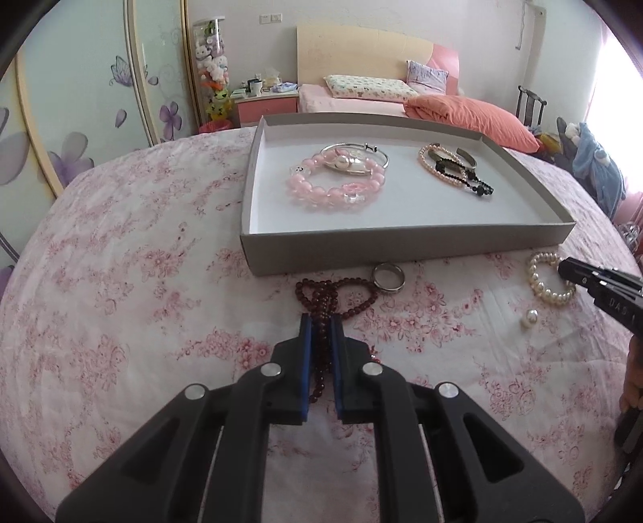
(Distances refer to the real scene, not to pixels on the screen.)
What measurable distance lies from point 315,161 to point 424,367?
19.1 centimetres

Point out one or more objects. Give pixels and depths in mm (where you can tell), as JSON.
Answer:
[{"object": "pink bead bracelet", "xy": [334, 189]}, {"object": "dark red bead string", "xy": [334, 298]}, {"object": "silver bangle", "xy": [374, 155]}, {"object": "pearl bracelet", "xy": [547, 278]}, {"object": "silver ring", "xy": [388, 276]}, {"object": "grey tray", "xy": [402, 241], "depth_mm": 138}]

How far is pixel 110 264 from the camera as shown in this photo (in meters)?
0.150

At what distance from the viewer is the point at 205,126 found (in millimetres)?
1536

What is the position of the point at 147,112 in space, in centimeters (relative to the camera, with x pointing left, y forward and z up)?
(96.2, 92.2, 83.4)

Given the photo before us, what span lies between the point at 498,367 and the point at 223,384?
0.512 ft

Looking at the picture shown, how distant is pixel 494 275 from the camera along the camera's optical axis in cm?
15.4

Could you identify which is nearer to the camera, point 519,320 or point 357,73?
point 519,320

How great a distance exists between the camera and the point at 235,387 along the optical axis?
66 mm

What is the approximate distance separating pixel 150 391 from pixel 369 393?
116mm

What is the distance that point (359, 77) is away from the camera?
4.900ft

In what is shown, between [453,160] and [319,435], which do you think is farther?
[453,160]

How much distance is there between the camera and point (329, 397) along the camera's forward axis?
4.16 inches

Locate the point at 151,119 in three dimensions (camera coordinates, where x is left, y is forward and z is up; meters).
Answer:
(0.951, 0.970, 0.805)

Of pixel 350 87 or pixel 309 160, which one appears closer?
pixel 309 160

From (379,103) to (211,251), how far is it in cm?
166.2

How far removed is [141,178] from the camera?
0.762 ft

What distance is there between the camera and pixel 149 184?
222 mm
